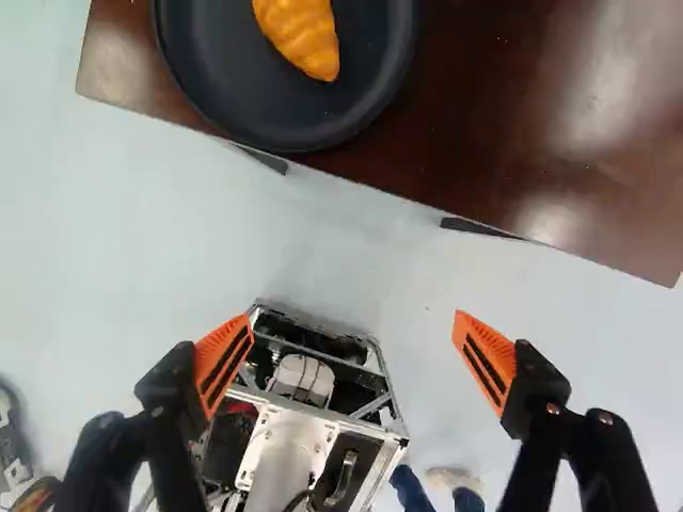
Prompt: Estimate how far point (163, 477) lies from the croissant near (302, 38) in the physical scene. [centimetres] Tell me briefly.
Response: Around 30.4 centimeters, point to point.

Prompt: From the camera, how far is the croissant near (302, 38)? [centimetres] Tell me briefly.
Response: Depth: 22.0 centimeters.

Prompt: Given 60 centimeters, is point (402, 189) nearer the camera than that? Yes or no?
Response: Yes

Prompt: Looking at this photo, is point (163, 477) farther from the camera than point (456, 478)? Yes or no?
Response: No

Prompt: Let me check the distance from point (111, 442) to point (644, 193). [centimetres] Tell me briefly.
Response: Straight line: 53.1 centimeters.

